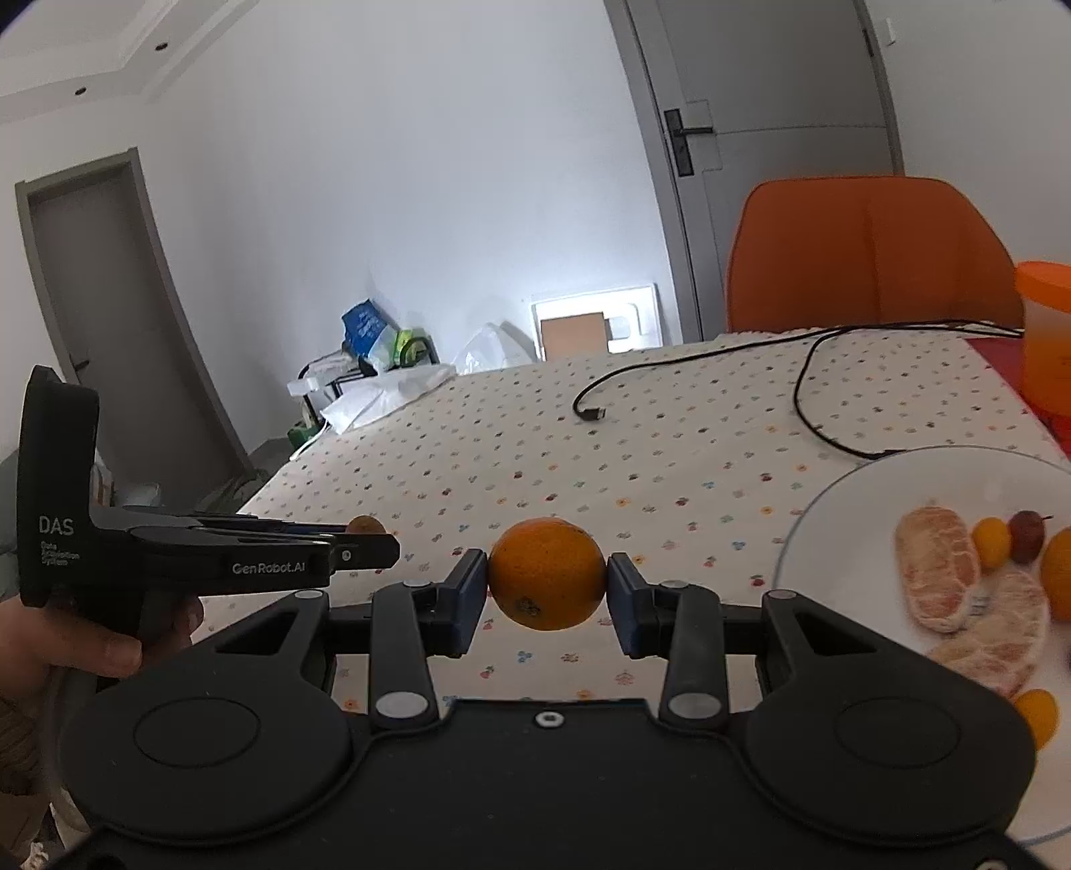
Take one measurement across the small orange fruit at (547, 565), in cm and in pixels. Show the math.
True span ≈ 3.1 cm
Endpoints: (547, 517), (547, 630)
Apparent span = 630 − 517 = 113 px
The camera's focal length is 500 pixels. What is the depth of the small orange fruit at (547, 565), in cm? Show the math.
Distance from the camera = focal length × true span ÷ apparent span = 500 × 3.1 ÷ 113 = 13.7 cm
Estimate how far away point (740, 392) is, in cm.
40.1
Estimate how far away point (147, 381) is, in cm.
196.9
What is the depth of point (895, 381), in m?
0.35
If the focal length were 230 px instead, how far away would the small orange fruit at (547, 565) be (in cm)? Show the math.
Distance from the camera = focal length × true span ÷ apparent span = 230 × 3.1 ÷ 113 = 6.3 cm
